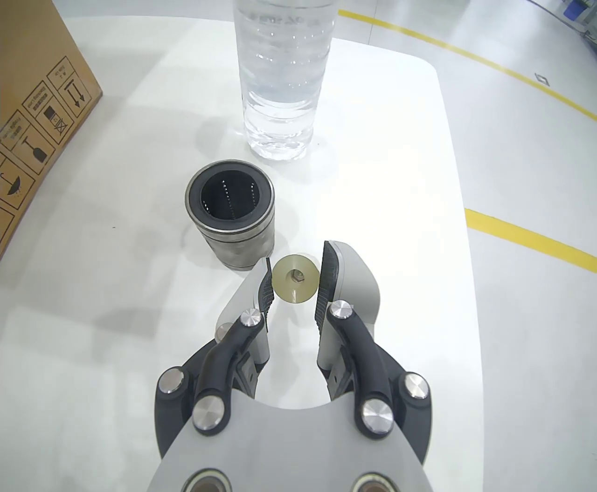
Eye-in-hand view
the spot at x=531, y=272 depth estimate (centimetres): 91.7
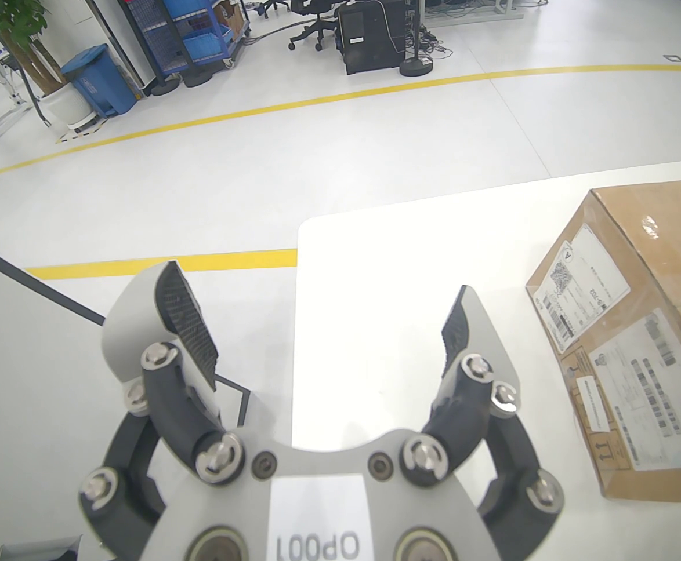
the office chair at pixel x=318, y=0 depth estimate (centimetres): 223.6
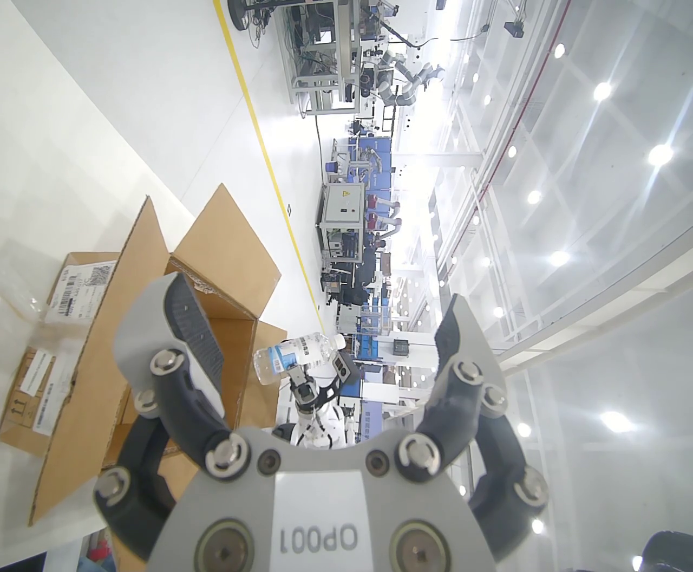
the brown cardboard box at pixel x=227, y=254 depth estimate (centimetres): 41.2
